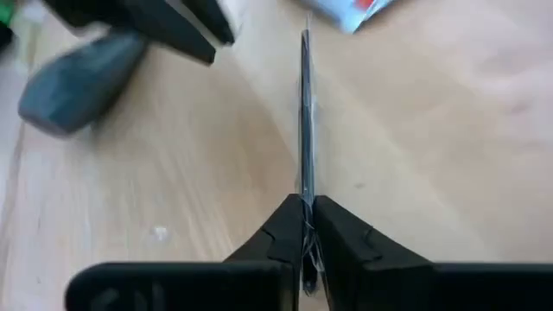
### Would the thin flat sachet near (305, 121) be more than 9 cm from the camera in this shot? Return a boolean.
True

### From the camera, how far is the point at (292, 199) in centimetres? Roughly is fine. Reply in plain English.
The distance from the camera to the point at (292, 199) is 10 cm.

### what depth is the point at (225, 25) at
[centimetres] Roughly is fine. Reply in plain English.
The estimated depth of the point at (225, 25) from the camera is 11 cm.

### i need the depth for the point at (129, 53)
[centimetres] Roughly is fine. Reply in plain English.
The photo places the point at (129, 53) at a depth of 21 cm.

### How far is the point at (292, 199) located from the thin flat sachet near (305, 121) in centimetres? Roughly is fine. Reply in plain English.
Straight-line distance, the point at (292, 199) to the thin flat sachet near (305, 121): 6 cm.

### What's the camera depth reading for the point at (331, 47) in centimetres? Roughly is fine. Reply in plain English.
Seen from the camera, the point at (331, 47) lies at a depth of 17 cm.

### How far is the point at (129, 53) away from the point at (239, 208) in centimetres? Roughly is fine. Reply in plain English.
Between the point at (129, 53) and the point at (239, 208), the distance is 15 cm.

